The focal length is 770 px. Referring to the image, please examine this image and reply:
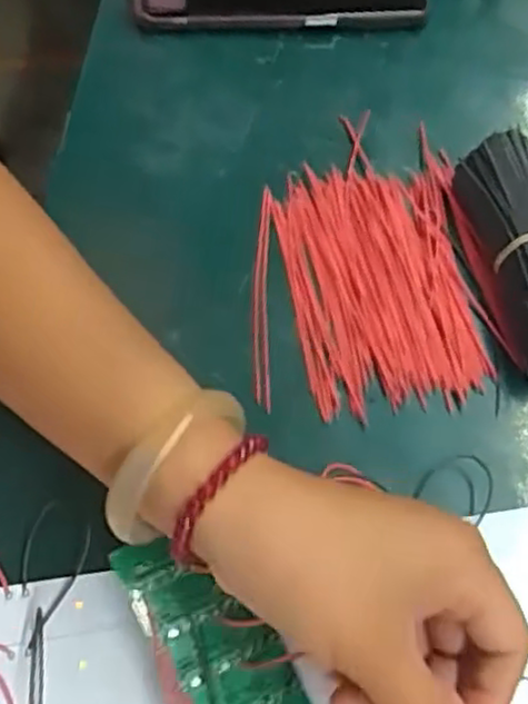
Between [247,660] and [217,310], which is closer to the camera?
[247,660]

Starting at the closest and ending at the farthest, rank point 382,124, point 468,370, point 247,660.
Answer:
point 247,660 → point 468,370 → point 382,124

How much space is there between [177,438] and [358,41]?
29.1cm

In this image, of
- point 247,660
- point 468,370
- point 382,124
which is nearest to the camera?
point 247,660

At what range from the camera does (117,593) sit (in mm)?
313

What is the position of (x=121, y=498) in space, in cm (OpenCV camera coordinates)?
(-4.7, 4.9, 25.6)

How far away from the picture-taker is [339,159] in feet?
1.340

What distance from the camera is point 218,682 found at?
0.288 m

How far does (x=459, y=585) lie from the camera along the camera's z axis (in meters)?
0.244

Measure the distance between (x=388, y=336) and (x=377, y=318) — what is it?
10mm

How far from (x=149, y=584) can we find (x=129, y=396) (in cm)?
8.5

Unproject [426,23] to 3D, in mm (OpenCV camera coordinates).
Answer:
(92, -184, 440)

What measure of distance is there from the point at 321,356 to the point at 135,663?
0.156m

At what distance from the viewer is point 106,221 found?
0.387 m

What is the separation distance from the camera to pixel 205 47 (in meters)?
0.433

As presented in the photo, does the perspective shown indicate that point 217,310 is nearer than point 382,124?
Yes

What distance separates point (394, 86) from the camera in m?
0.427

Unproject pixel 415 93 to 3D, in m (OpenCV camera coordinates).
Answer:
(0.083, -0.141, 0.427)

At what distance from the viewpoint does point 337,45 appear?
0.443m

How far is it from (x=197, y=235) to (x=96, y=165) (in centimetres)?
6.2

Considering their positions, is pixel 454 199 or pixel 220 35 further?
pixel 220 35

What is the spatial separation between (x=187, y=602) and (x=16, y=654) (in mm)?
72

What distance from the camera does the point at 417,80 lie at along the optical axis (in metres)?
0.430
